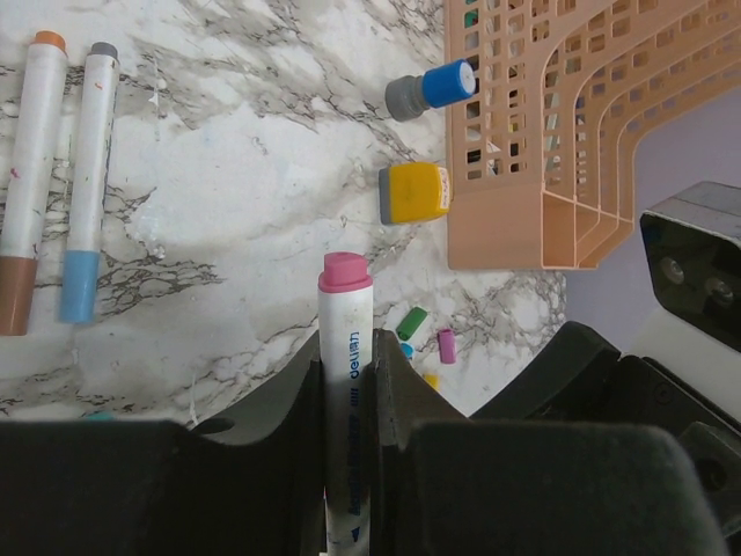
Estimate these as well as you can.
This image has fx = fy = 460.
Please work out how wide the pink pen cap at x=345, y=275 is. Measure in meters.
0.010 m
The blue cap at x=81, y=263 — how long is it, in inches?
1.2 in
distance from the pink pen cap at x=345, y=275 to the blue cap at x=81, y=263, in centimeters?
14.7 cm
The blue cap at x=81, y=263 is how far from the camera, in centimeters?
18.9 cm
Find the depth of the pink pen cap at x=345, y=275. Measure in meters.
0.101 m
